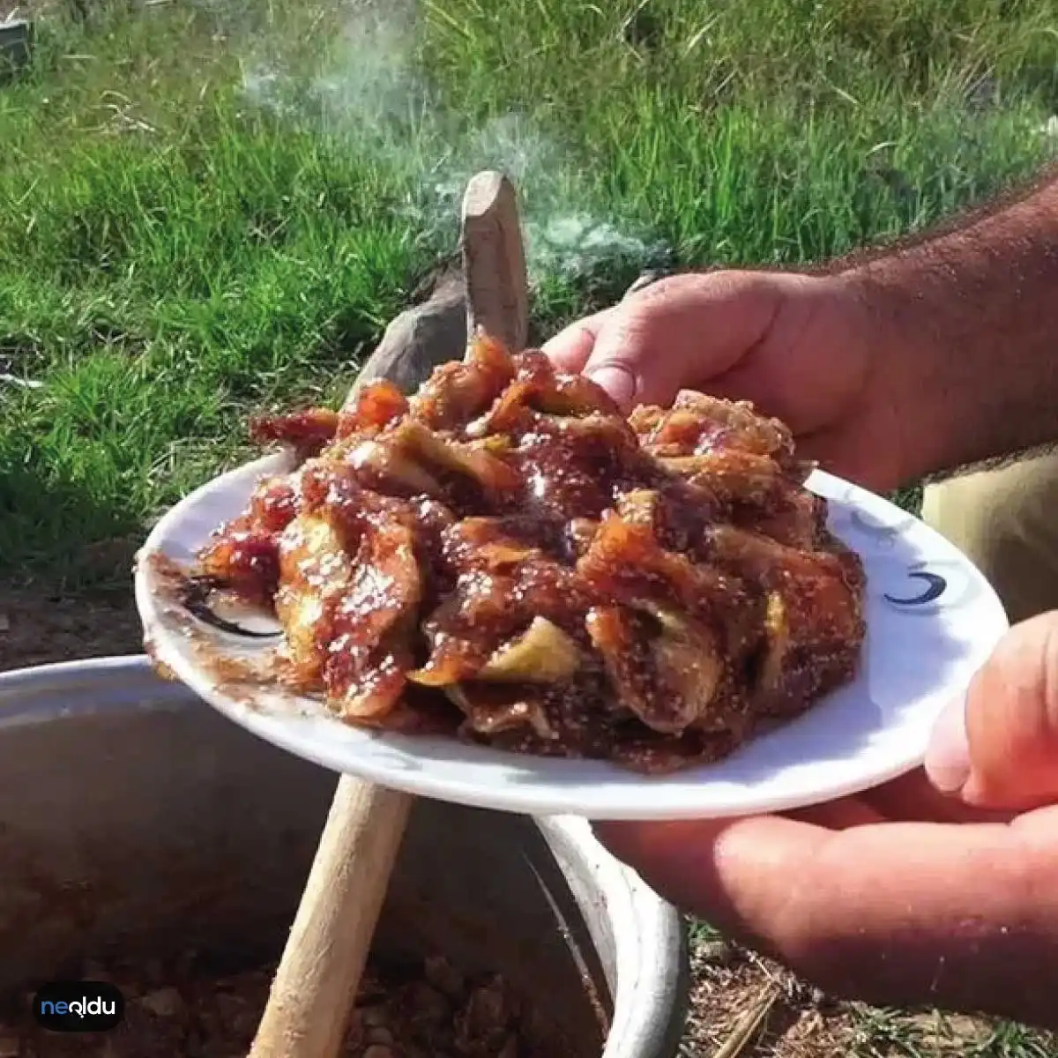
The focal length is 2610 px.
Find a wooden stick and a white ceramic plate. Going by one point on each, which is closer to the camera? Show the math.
Wooden stick: pixel (495, 261), depth ≈ 119.2 cm
White ceramic plate: pixel (757, 778), depth ≈ 57.2 cm
Comparison: 57.2 < 119.2
Closer to the camera: white ceramic plate
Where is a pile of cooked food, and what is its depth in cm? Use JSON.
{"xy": [547, 568], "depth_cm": 59.3}
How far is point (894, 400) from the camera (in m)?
0.828
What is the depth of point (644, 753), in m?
0.578
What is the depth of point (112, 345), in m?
1.403
